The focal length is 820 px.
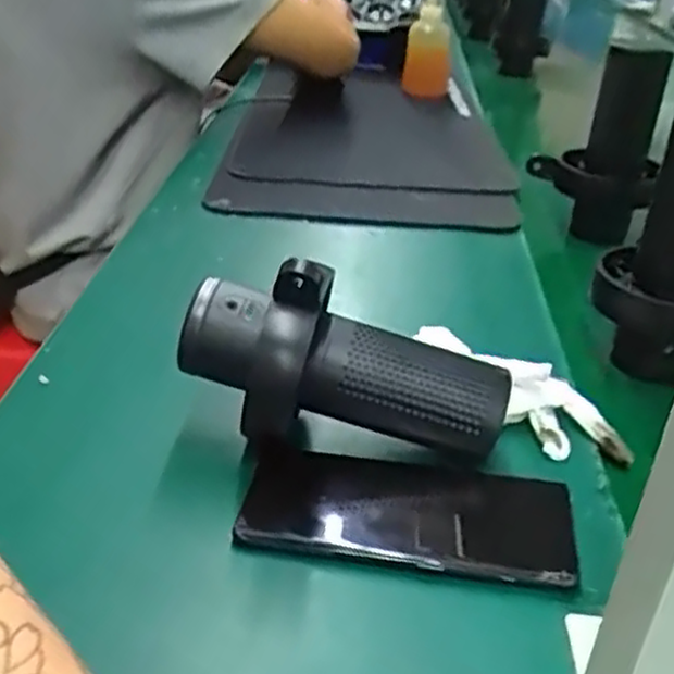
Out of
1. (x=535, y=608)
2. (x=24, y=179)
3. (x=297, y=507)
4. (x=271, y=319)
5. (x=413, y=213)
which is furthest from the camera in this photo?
(x=24, y=179)

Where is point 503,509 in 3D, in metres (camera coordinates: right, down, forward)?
(0.088, 0.091, 0.431)

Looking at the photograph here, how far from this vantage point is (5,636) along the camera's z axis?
0.858 feet

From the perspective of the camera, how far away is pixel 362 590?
0.374 metres

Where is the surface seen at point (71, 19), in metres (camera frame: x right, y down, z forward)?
(-0.257, -0.307, 0.805)

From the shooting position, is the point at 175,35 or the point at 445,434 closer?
the point at 445,434

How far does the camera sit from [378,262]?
0.728 metres

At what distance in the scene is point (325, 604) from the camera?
37.4 cm

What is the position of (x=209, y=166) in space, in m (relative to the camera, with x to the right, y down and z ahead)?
(-0.122, -0.162, 0.789)

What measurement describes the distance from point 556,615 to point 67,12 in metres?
0.720

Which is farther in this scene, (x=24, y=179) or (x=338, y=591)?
(x=24, y=179)

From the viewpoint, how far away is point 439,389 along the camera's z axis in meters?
0.424

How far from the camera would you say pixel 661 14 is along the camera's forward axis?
1461 millimetres

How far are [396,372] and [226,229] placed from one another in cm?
33.3

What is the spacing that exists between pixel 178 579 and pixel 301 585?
0.201ft

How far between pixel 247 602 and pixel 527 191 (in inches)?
20.50

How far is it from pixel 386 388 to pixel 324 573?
3.97 inches

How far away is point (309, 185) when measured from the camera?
2.609ft

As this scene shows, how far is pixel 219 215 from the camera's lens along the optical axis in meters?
0.727

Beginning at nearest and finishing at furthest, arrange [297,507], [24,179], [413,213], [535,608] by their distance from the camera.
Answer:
[535,608], [297,507], [413,213], [24,179]

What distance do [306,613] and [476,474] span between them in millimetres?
119

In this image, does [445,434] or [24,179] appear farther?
[24,179]

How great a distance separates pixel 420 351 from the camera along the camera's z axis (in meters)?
0.436
